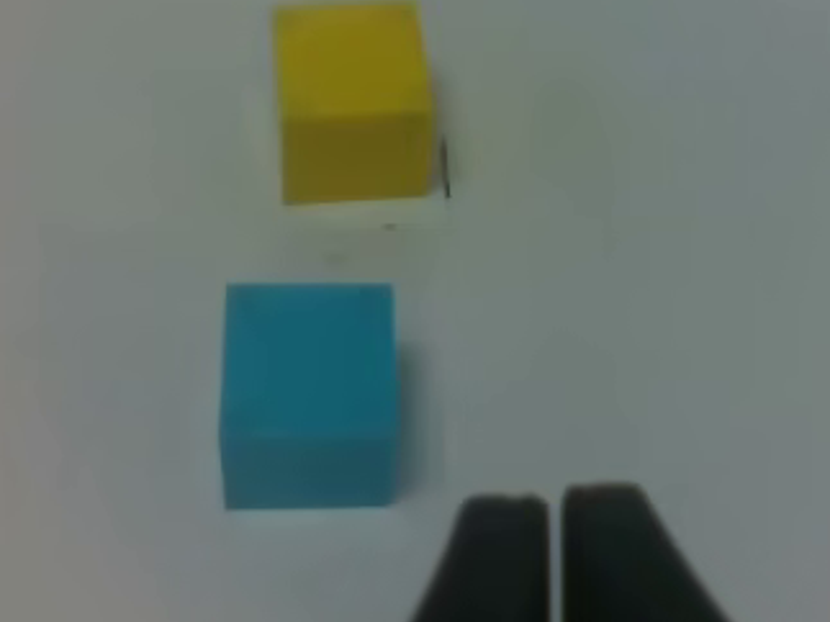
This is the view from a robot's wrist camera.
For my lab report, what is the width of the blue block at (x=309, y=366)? Around 3.9 centimetres, I'd say.
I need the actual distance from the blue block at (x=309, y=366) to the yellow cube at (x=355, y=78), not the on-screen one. ~8.6 centimetres
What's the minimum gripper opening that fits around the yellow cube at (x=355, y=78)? Looks like 3.9 centimetres.
